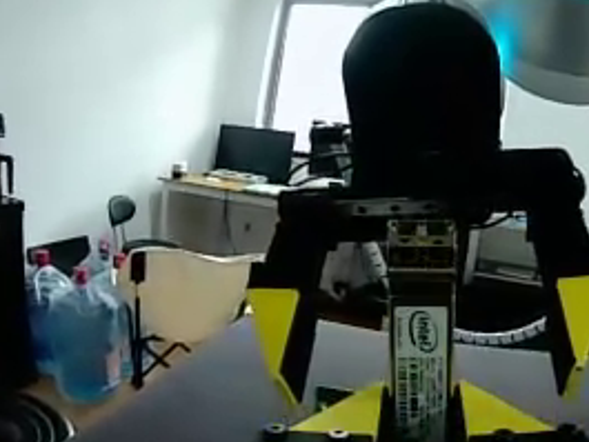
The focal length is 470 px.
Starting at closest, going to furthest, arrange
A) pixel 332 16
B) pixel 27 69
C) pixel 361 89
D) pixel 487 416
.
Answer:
pixel 487 416 < pixel 361 89 < pixel 27 69 < pixel 332 16

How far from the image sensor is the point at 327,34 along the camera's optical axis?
321.4 cm

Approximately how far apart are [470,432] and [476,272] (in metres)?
2.615

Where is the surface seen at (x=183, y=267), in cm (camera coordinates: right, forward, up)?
(-34.2, 139.3, -13.9)

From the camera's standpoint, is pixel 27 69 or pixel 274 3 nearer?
pixel 27 69

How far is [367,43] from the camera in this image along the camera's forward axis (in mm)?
179

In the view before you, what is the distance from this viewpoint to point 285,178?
125.19 inches

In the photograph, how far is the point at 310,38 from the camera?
327.3 centimetres

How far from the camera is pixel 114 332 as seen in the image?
1.697 meters

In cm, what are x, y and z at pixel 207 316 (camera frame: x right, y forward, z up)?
(-29.1, 149.1, -30.5)

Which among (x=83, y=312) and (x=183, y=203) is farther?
(x=183, y=203)

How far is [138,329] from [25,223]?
1021 millimetres

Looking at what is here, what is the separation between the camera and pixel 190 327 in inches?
58.83

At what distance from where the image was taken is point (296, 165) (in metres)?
3.254

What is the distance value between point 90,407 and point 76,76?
152.9 cm

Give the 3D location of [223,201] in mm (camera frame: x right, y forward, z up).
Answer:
(-515, 3336, 139)

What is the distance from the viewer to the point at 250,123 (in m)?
3.430

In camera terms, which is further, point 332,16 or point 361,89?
point 332,16

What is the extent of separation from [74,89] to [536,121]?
267.6 centimetres

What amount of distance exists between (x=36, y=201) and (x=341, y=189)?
7.372 feet

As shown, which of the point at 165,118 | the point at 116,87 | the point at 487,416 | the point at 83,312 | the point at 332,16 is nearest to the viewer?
the point at 487,416

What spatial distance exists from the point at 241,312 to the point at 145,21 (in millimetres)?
1854

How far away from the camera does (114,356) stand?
1.700 metres
